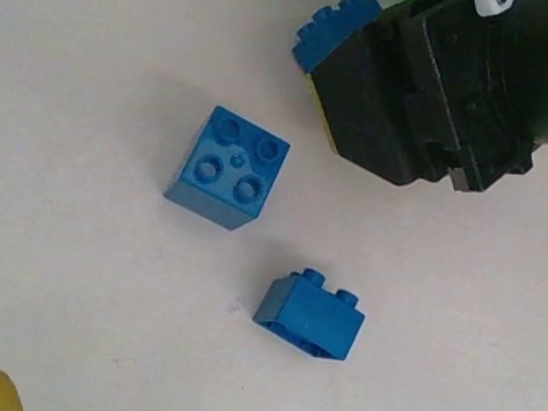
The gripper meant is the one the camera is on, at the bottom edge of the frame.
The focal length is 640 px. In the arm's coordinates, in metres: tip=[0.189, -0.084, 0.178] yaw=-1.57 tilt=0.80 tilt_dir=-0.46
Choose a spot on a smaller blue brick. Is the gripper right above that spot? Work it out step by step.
Smaller blue brick: at (310, 313)
Going straight down, the gripper lands at: (159, 361)
Gap right in the image ≈ 0.049 m
Gap up in the image ≈ 0.016 m
Image right, in the arm's axes = (cos(yaw), sin(yaw)) = (cos(-1.57), sin(-1.57)) = (0.001, -1.000)
Image up, in the arm's axes = (-sin(yaw), cos(yaw)) = (1.000, 0.001)
Move = gap right × image right + gap up × image up = 0.049 × (0.001, -1.000) + 0.016 × (1.000, 0.001) = (0.016, -0.049) m
Target = tip + move = (0.189, -0.084) + (0.016, -0.049) = (0.205, -0.133) m
Length of the move = √(0.016² + (-0.049)²) = 0.052 m
Lined up (within 0.02 m)? 0.052 ≥ 0.02, so no
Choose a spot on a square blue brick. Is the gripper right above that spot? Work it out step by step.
Square blue brick: at (229, 167)
Going straight down, the gripper lands at: (159, 361)
Gap right in the image ≈ 0.015 m
Gap up in the image ≈ 0.068 m
Image right, in the arm's axes = (cos(yaw), sin(yaw)) = (cos(-1.57), sin(-1.57)) = (0.001, -1.000)
Image up, in the arm's axes = (-sin(yaw), cos(yaw)) = (1.000, 0.001)
Move = gap right × image right + gap up × image up = 0.015 × (0.001, -1.000) + 0.068 × (1.000, 0.001) = (0.068, -0.015) m
Target = tip + move = (0.189, -0.084) + (0.068, -0.015) = (0.257, -0.099) m
Length of the move = √(0.068² + (-0.015)²) = 0.070 m
Lined up (within 0.02 m)? 0.070 ≥ 0.02, so no
